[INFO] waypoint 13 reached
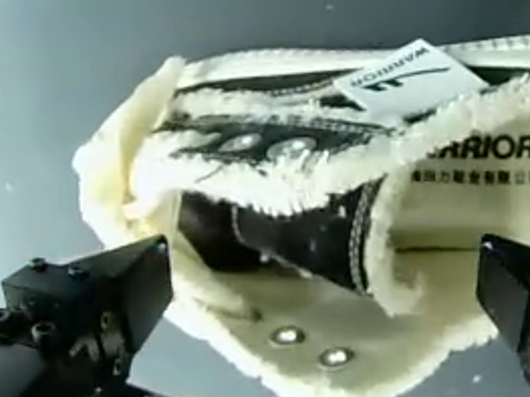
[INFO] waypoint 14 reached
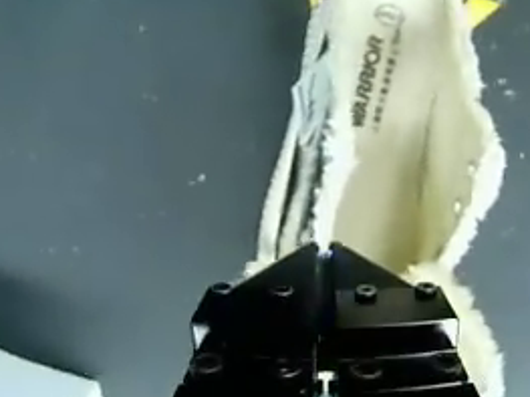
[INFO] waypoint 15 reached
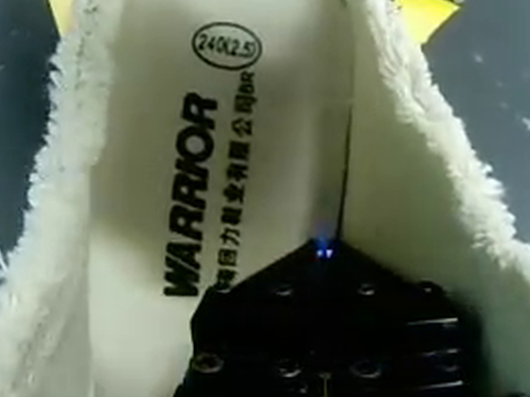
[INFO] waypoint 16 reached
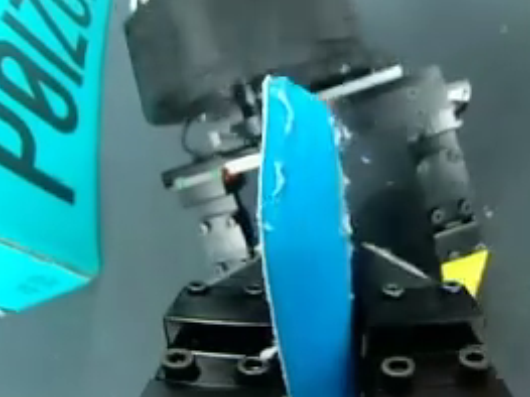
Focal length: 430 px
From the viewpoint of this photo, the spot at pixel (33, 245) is 10.1in away.
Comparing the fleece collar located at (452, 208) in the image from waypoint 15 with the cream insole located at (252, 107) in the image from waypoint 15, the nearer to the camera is the fleece collar.
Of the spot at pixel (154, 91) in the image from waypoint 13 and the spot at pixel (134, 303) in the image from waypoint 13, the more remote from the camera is the spot at pixel (154, 91) in the image from waypoint 13.
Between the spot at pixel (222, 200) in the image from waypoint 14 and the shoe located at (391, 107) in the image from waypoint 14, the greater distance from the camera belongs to the spot at pixel (222, 200) in the image from waypoint 14.
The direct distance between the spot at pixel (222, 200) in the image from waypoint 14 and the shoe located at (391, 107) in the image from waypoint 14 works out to 4.6in.
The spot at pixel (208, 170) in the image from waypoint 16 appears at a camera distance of 7.4in.
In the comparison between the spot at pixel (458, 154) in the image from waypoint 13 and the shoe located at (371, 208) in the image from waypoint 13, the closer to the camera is the shoe located at (371, 208) in the image from waypoint 13.
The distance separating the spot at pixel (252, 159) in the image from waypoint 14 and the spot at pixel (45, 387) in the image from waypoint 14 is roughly 9.6in.
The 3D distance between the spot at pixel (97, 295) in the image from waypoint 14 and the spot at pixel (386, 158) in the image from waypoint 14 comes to 8.5in.
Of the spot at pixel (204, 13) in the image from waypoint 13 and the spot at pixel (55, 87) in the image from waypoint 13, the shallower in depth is the spot at pixel (204, 13) in the image from waypoint 13.
